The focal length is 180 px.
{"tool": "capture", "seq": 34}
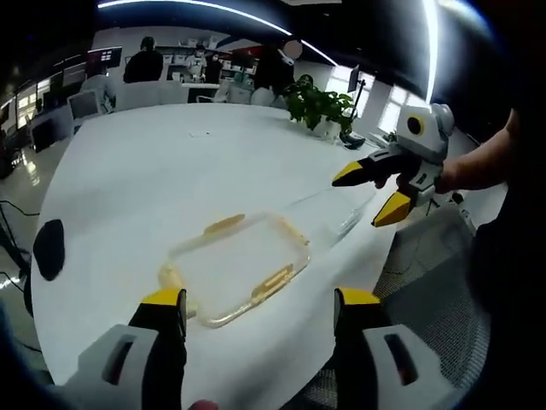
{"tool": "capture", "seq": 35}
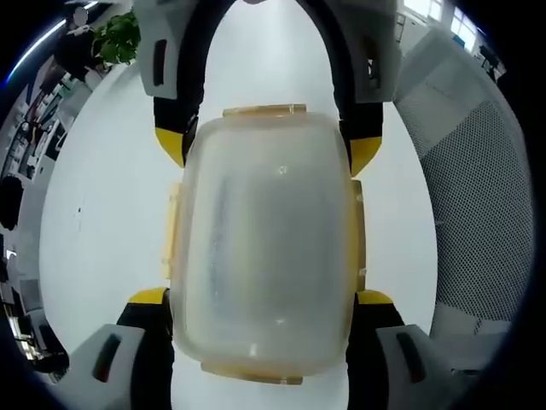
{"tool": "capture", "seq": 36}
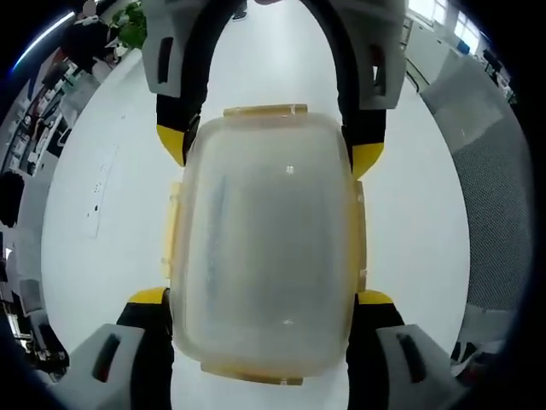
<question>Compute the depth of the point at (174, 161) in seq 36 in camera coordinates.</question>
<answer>19.8 cm</answer>
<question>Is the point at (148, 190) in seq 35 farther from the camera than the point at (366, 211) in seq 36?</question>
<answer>yes</answer>
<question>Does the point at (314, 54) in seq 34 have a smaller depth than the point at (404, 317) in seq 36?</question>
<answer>no</answer>
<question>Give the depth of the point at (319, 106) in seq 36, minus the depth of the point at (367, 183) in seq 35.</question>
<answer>3.2 cm</answer>
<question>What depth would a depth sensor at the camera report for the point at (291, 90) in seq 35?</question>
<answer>21.2 cm</answer>
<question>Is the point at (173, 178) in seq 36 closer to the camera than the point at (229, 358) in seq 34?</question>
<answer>no</answer>
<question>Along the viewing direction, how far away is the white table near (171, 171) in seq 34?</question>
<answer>32.4 cm</answer>
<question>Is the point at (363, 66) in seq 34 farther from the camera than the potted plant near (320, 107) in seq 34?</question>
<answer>yes</answer>
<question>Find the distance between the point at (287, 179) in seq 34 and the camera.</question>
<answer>41.2 cm</answer>
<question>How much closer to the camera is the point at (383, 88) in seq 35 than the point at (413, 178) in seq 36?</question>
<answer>9.6 cm</answer>
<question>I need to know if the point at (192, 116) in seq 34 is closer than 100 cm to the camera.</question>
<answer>yes</answer>
